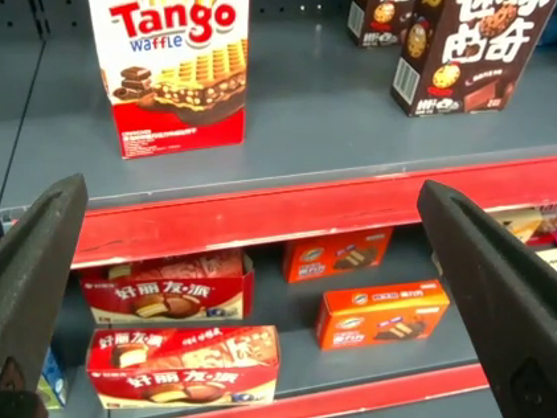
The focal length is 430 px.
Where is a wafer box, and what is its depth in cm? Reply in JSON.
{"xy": [179, 57], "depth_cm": 28.0}
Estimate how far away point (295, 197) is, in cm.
31.5
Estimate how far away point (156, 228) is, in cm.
29.8
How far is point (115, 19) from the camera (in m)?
0.253
